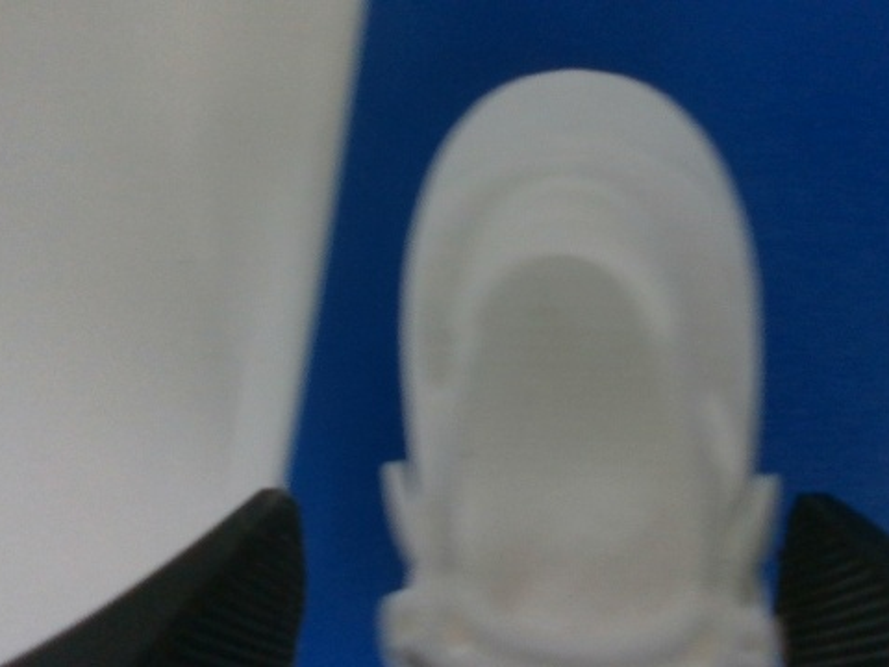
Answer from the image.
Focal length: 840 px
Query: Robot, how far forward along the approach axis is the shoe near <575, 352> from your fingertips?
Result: 2.3 cm
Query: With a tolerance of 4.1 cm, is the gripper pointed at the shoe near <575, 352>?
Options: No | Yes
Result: Yes
